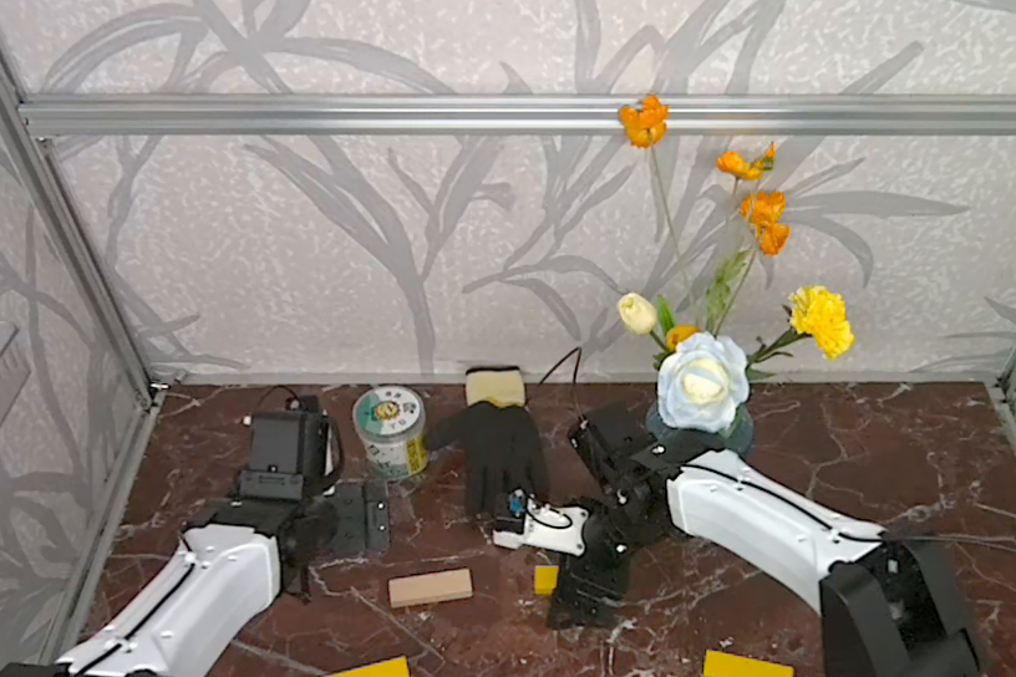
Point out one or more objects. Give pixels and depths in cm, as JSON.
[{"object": "green tin can", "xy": [390, 420], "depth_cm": 108.4}]
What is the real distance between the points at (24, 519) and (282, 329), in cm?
38.5
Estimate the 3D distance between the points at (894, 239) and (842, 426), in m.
0.239
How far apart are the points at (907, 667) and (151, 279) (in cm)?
97.5
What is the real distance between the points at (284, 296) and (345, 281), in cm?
8.5
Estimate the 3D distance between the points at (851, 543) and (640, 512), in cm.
19.6
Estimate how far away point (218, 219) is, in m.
1.084
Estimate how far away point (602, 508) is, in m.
0.877
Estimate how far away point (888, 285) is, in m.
1.172
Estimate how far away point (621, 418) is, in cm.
84.1
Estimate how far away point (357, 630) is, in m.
0.999
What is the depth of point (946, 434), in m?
1.185
